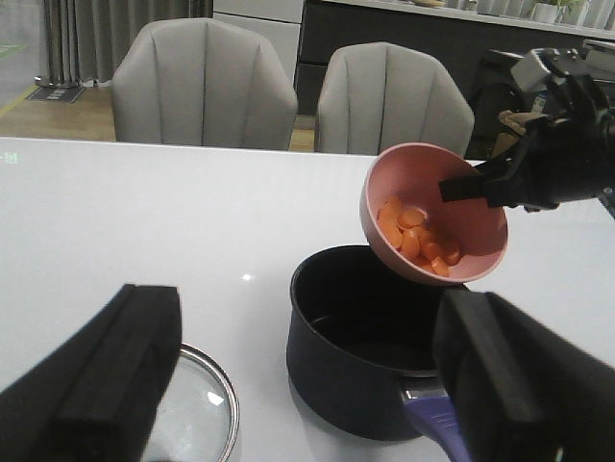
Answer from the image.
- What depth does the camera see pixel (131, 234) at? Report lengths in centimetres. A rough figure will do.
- 60 cm
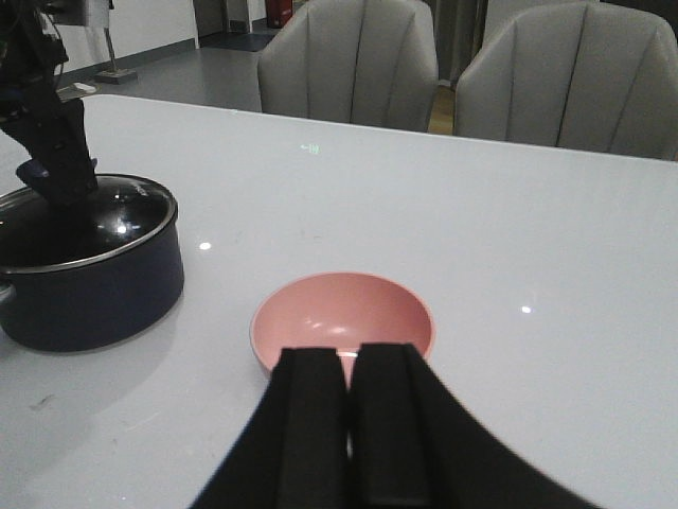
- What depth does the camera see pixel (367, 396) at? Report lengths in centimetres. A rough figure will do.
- 9 cm
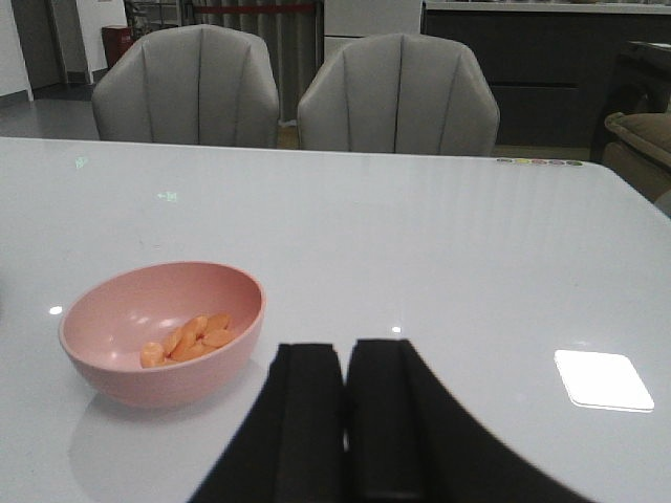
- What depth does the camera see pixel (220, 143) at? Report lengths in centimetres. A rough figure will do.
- 140 cm
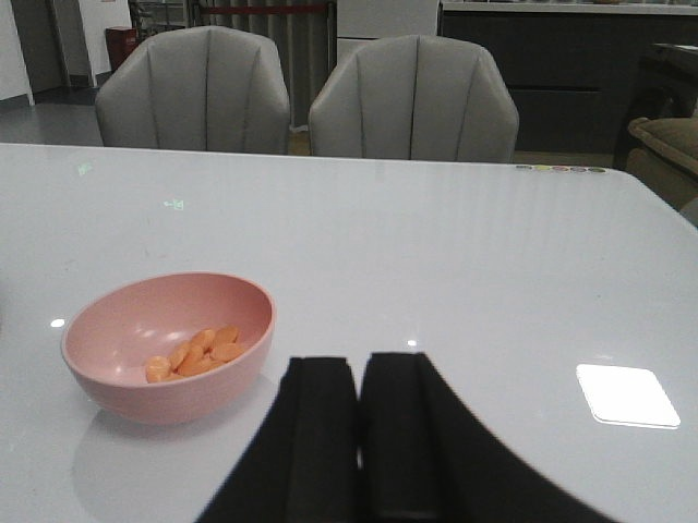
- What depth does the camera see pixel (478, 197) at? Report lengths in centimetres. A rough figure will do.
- 74 cm
